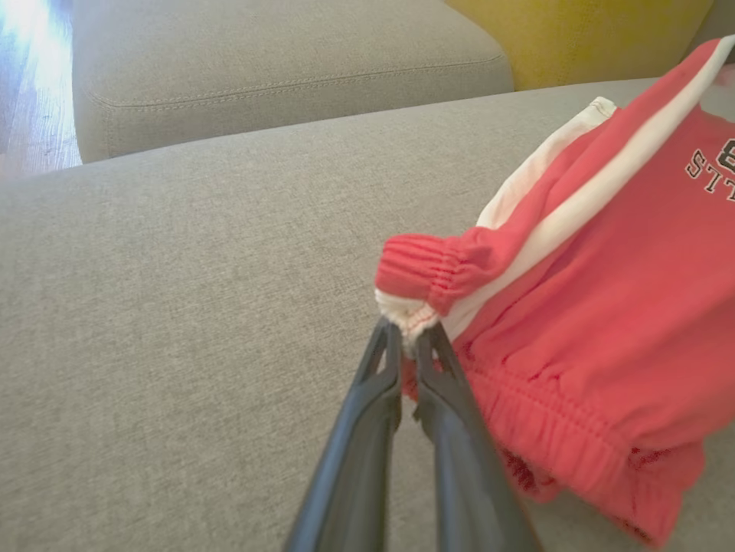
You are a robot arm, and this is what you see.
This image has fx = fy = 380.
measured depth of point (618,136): 154mm
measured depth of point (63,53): 1258mm
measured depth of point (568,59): 519mm
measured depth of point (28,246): 197mm
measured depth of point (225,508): 117mm
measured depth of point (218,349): 153mm
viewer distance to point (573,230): 131mm
